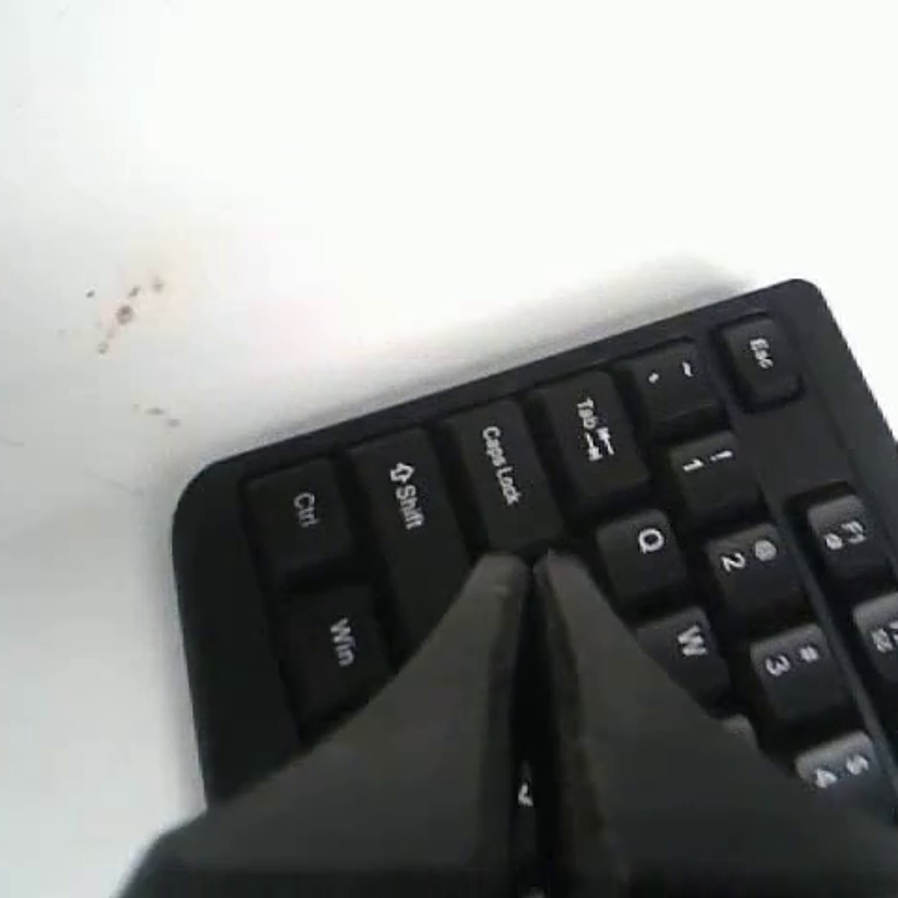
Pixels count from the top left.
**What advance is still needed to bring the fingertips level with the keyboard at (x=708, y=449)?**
About 6 centimeters

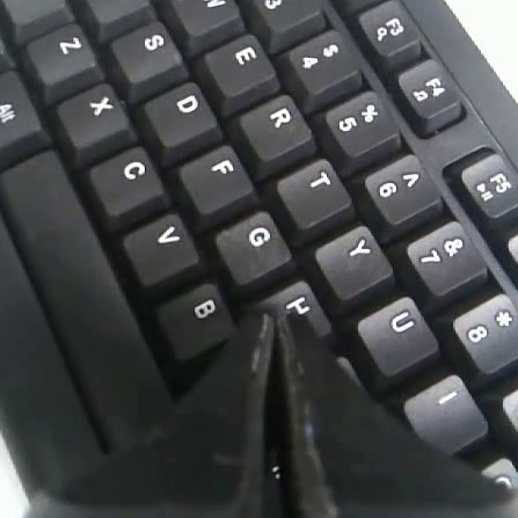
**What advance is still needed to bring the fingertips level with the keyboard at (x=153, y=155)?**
About 4 centimeters

